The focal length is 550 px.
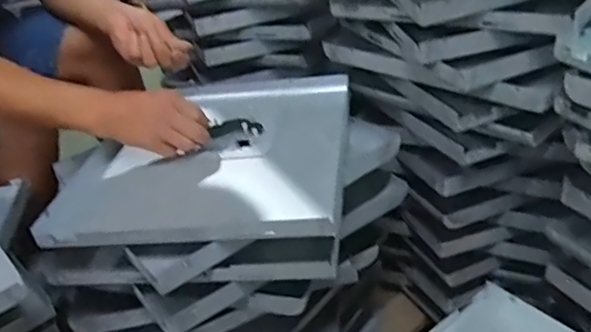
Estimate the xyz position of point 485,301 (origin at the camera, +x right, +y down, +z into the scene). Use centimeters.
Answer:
(19.9, 14.2, 57.5)

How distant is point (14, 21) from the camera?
89.2 centimetres

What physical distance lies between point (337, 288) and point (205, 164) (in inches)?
8.89

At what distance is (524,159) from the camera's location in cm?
72.2

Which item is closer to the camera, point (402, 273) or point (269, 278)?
point (269, 278)

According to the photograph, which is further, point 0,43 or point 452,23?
point 0,43

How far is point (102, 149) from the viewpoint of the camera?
73.2 cm

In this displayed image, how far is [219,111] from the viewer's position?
2.619 ft

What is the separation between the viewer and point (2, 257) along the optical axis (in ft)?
1.760

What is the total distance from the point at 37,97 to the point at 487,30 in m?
0.537

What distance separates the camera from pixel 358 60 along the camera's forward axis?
785 millimetres

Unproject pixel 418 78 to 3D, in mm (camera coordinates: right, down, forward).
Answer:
(157, -112, 701)

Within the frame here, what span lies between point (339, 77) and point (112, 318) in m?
0.441

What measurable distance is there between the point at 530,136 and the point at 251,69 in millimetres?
463

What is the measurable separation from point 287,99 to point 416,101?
18.3 cm

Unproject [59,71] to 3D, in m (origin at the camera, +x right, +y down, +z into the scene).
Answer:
(-0.374, -0.151, 0.875)

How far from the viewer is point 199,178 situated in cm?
66.4

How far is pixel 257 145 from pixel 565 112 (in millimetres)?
361

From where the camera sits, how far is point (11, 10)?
89.8 centimetres

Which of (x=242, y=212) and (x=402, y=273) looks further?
(x=402, y=273)

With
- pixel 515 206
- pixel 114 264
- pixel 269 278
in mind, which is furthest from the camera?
pixel 515 206

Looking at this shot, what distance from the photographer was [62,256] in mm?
623

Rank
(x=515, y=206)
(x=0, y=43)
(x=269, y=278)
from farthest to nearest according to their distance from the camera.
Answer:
(x=0, y=43) → (x=515, y=206) → (x=269, y=278)
